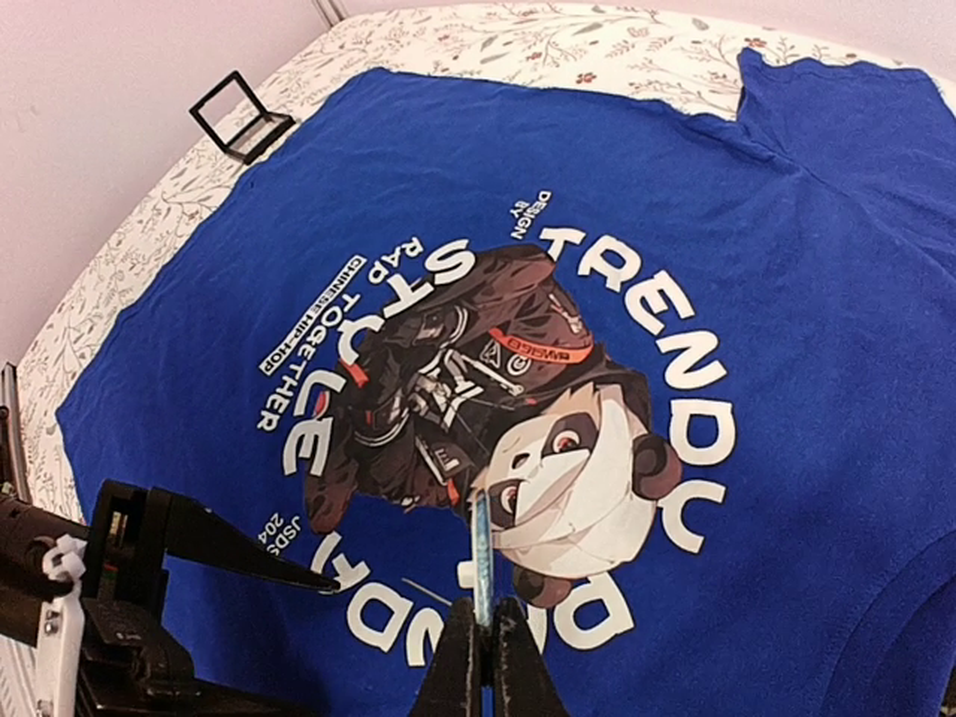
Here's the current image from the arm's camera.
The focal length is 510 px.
I need to line up with the clothing located at (646, 321). How far sideways?
Answer:
right by 7.4 cm
From the tips of the fingers, how far forward along the approach axis is the clothing located at (646, 321)?
Answer:
~14.4 cm
up or down, tool frame, gripper line to the clothing located at (646, 321), how far
Answer:
up by 0.7 cm
